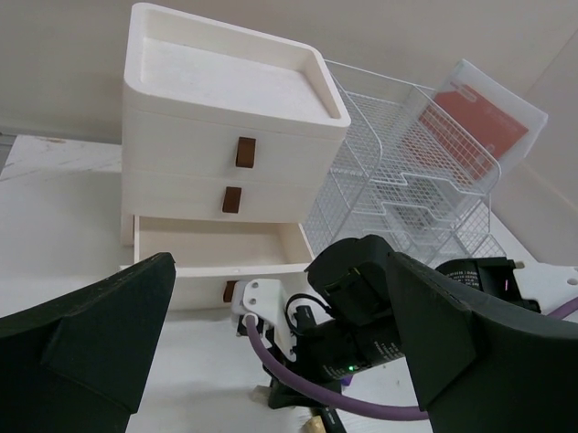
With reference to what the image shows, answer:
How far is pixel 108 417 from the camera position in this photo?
0.322 feet

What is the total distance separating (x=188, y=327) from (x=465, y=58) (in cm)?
77.3

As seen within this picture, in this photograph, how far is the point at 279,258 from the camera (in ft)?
1.93

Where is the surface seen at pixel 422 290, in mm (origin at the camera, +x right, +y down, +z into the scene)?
(41, 23, 109)

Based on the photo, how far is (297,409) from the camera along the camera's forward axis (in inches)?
16.85

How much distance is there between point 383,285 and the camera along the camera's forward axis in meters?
0.28

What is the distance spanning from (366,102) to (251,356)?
543 millimetres

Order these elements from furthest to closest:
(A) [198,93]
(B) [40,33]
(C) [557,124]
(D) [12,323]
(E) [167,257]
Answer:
(C) [557,124] > (B) [40,33] > (A) [198,93] > (E) [167,257] > (D) [12,323]

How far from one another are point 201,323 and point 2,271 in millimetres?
252

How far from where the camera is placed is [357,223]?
0.73 metres

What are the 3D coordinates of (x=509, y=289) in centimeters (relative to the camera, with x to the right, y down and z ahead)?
(17.4, 5.7, 27.7)

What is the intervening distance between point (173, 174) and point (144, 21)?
0.674 ft

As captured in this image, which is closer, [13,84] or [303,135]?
[303,135]

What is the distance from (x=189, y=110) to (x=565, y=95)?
872mm

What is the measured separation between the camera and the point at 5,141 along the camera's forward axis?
0.62 meters

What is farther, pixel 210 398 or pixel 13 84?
pixel 13 84

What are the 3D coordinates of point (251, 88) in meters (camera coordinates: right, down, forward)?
(-0.049, -0.166, 0.464)

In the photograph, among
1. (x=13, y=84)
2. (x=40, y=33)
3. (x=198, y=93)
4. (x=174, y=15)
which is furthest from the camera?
(x=13, y=84)

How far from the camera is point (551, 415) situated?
0.06 m

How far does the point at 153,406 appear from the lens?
0.38 metres

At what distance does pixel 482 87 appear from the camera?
662 millimetres

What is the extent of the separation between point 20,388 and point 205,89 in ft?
1.32
